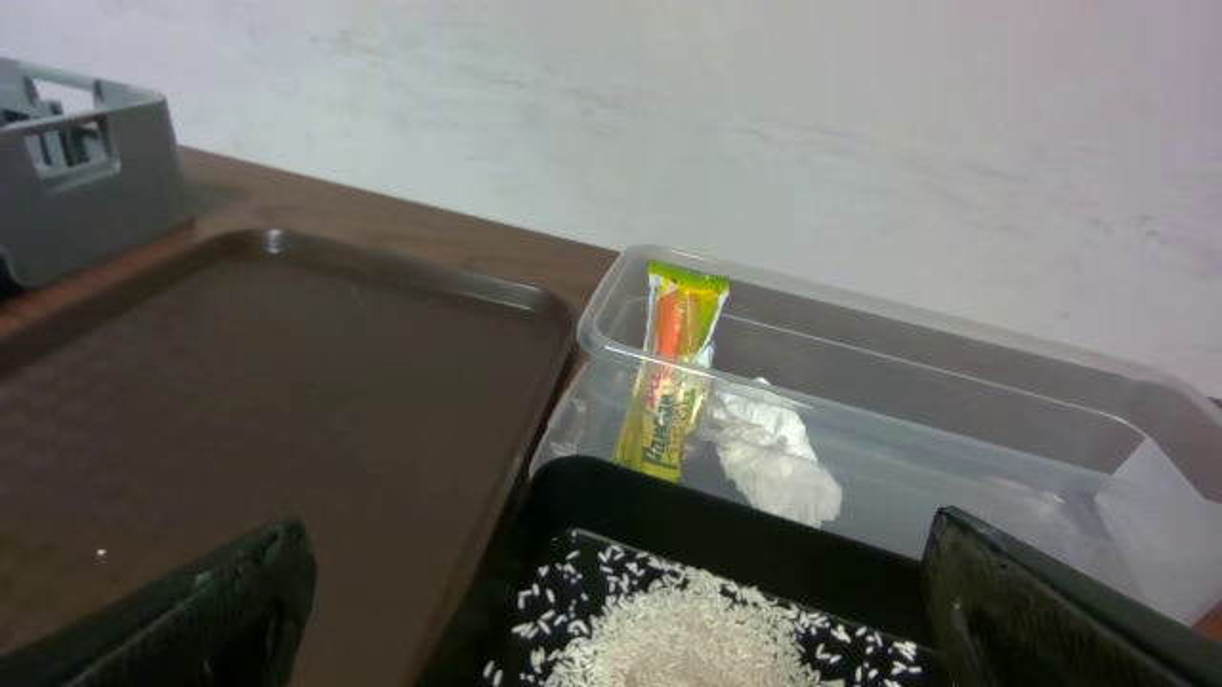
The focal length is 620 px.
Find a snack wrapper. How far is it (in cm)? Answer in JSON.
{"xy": [690, 292], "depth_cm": 35.0}
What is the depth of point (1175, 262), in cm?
50.7
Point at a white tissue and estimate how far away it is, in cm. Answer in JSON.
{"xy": [770, 460], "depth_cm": 32.8}
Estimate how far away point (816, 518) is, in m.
0.321
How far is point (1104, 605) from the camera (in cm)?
6.4
